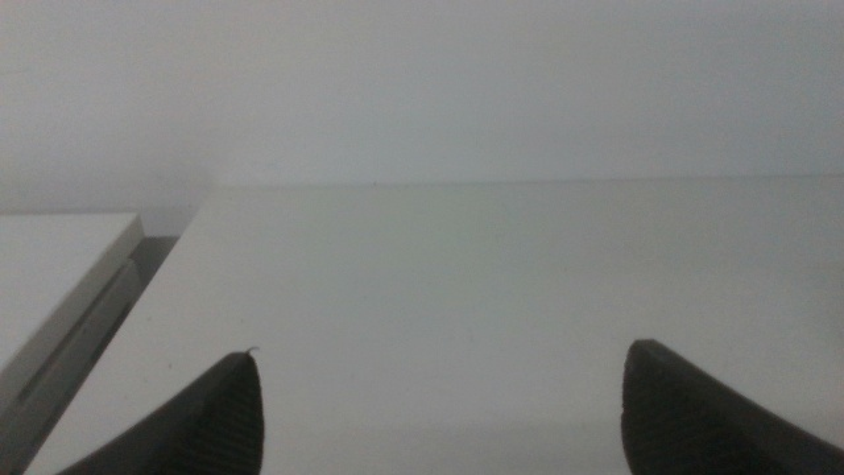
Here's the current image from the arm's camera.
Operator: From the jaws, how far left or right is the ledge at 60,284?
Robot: For the ledge at 60,284: 0.284 m left.
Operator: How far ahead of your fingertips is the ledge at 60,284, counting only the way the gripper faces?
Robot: Approximately 0.323 m.
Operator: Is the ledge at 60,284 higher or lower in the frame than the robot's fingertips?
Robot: The ledge at 60,284 is higher in the frame.
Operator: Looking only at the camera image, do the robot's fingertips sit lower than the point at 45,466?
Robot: No.
